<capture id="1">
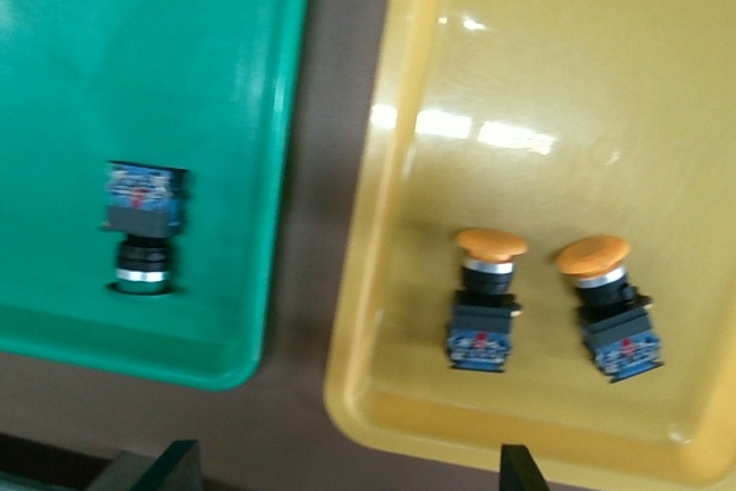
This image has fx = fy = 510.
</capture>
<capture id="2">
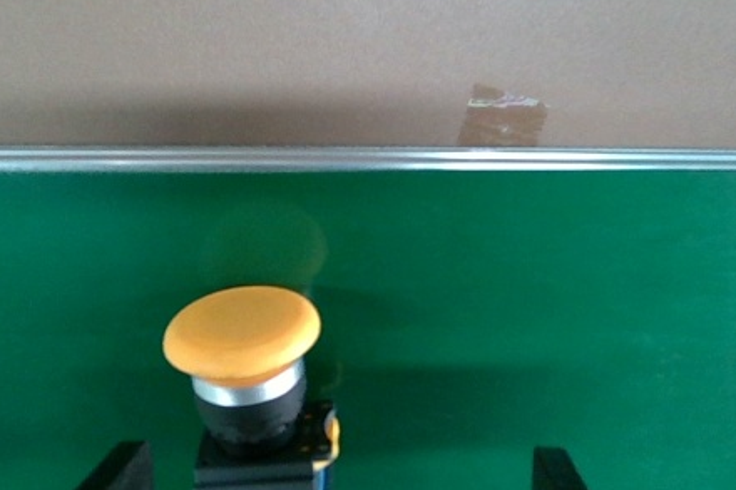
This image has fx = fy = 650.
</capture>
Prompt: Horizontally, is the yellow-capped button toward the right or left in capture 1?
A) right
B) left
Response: A

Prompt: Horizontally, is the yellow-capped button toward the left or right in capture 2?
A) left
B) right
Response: A

